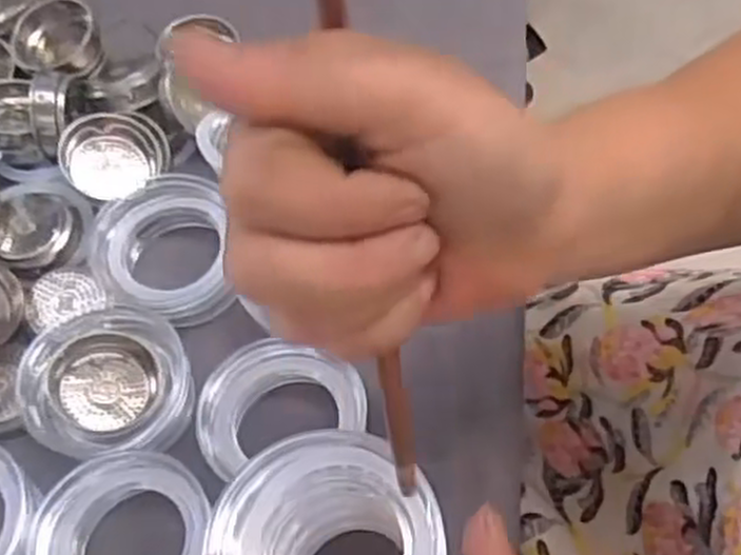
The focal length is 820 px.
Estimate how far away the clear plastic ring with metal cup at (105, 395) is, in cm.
36.0
